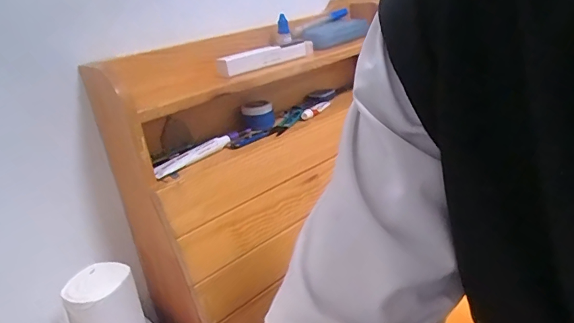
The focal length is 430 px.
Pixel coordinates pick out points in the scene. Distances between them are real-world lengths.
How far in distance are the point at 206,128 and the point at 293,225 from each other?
0.202 m

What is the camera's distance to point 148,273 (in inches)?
24.61

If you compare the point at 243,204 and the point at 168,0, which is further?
the point at 168,0

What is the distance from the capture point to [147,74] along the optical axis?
565 millimetres

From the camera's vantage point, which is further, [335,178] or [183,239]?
[183,239]

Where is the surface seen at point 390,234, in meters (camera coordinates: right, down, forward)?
(0.069, 0.049, 0.282)

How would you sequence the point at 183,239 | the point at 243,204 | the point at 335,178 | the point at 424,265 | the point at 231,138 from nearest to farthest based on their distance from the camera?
1. the point at 424,265
2. the point at 335,178
3. the point at 183,239
4. the point at 243,204
5. the point at 231,138

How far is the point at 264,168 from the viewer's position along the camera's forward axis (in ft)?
1.946

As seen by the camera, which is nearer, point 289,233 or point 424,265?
point 424,265

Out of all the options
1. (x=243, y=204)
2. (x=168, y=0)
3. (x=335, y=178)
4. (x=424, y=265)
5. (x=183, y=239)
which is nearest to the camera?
(x=424, y=265)

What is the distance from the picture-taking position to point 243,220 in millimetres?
565

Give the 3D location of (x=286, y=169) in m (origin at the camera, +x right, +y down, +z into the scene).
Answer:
(0.000, 0.012, 0.616)

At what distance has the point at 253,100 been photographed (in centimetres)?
69.8

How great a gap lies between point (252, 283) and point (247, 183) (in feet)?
0.442

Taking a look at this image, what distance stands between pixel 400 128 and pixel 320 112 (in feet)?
1.449

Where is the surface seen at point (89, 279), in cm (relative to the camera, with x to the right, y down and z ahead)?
(-24.1, 14.4, 52.0)

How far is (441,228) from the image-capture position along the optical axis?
0.269 metres

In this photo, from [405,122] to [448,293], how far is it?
12.3cm

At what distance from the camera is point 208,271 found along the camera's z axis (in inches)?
20.83

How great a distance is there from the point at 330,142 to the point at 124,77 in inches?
12.47

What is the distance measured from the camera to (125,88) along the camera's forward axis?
0.522 m

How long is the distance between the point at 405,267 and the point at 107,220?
1.658ft

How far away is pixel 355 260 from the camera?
29.2 cm
